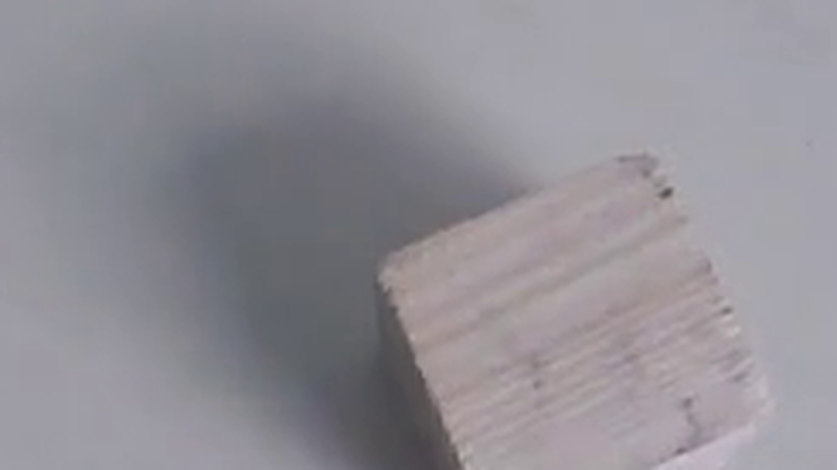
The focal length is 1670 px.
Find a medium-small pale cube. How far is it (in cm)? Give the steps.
Location: (573, 362)
Endpoints: (424, 420), (723, 296)
Size in the image = √((723 − 424)² + (420 − 296)²) = 324 px
True size ≈ 5.2 cm
Depth = focal length × true size / size in the image = 1670 × 5.2 / 324 = 26.8 cm
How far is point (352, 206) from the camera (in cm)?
32.5
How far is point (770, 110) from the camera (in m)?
0.329
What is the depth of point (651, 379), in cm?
26.5
